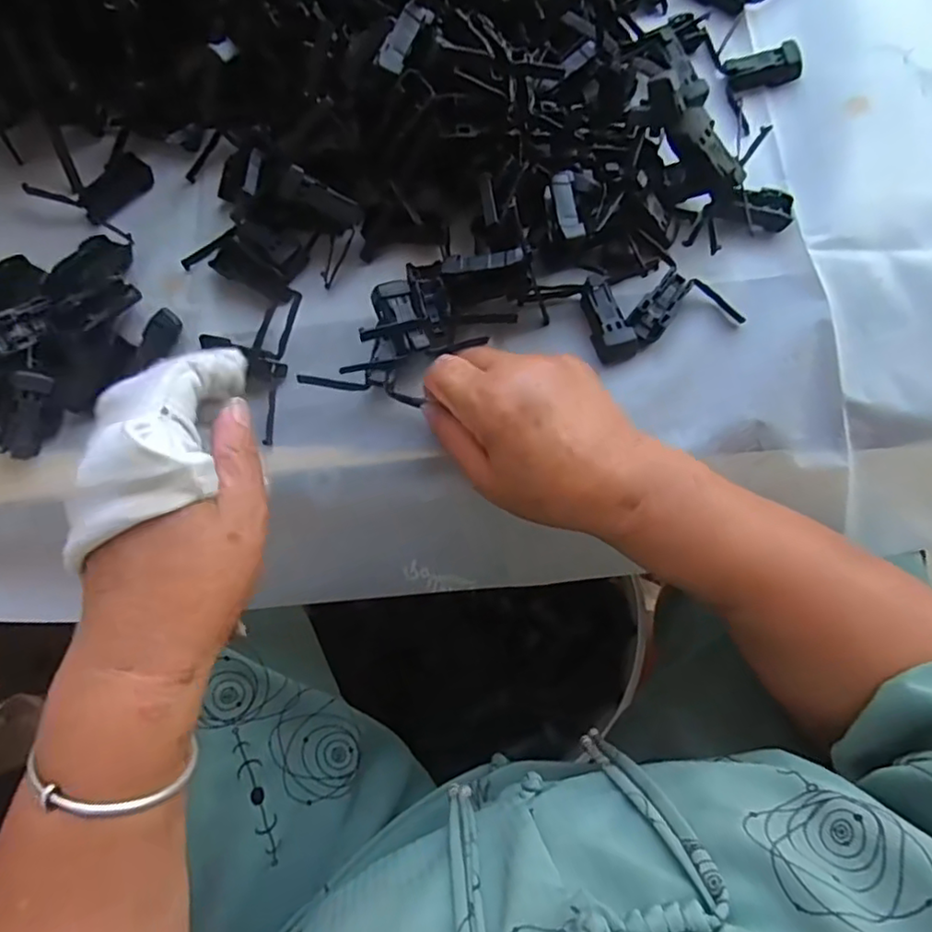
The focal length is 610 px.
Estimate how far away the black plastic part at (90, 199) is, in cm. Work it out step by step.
Edges: (30, 196), (143, 161)
Actual size ≈ 7.3 cm
Apparent size = sqrt((143 - 30)^2 + (196 - 161)^2) = 118 px
Distance = focal length * actual size / apparent size = 610 * 7.3 / 118 = 37.7 cm
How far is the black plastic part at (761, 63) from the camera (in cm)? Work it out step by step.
Edges: (726, 80), (801, 57)
Actual size ≈ 5.0 cm
Apparent size = sqrt((801 - 726)^2 + (80 - 57)^2) = 78 px
Distance = focal length * actual size / apparent size = 610 * 5.0 / 78 = 39.1 cm
